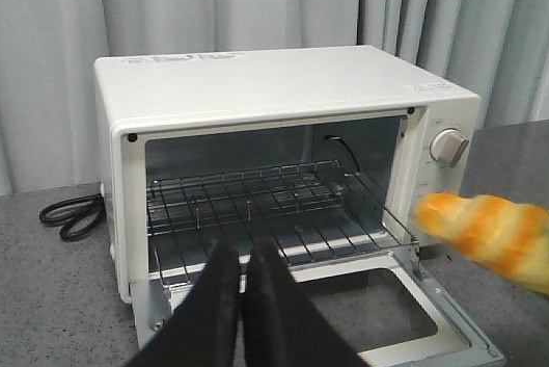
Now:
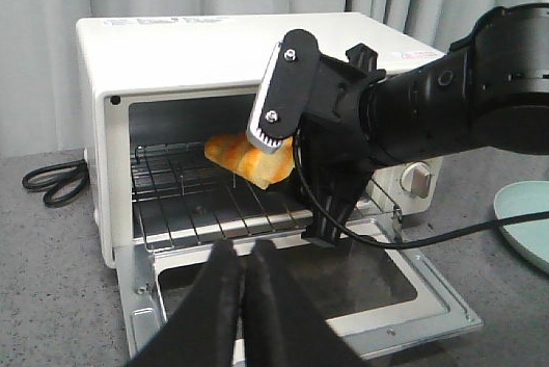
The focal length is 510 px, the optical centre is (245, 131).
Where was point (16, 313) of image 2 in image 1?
[32, 349]
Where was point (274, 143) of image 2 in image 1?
moved
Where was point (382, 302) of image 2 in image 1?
[401, 337]
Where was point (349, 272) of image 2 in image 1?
[366, 307]
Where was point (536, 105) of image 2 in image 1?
moved
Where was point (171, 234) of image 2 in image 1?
[187, 268]
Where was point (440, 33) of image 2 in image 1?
[452, 63]
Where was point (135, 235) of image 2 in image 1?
[151, 269]
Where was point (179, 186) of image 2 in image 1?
[194, 219]
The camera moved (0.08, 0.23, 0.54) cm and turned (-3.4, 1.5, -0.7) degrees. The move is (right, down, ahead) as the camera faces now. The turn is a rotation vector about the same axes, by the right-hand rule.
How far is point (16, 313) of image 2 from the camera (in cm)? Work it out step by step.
Match in image 1: (32, 349)
Lens distortion: small
Corrected for the turn = (32, 349) rotated by (3.4, -1.5, 0.7) degrees = (19, 314)
Parallax in x = 19 − 16 = 3 px, too small to triangulate
Depth ≈ 44.8 cm
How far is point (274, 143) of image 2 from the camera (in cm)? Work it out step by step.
Match in image 1: it moved, so can't triangulate
Depth ≈ 29.4 cm
